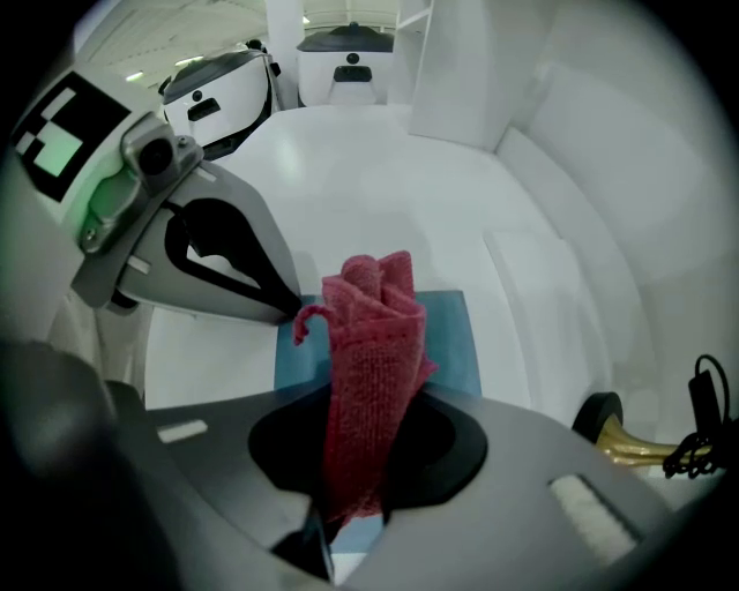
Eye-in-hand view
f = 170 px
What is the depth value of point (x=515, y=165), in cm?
Approx. 25.3 cm

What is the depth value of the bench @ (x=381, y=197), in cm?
Approx. 18.8 cm

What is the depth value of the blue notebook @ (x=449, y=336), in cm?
Approx. 12.3 cm

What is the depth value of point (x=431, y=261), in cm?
Approx. 15.9 cm

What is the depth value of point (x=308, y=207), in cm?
Approx. 17.5 cm

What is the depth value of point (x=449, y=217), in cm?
Approx. 18.5 cm

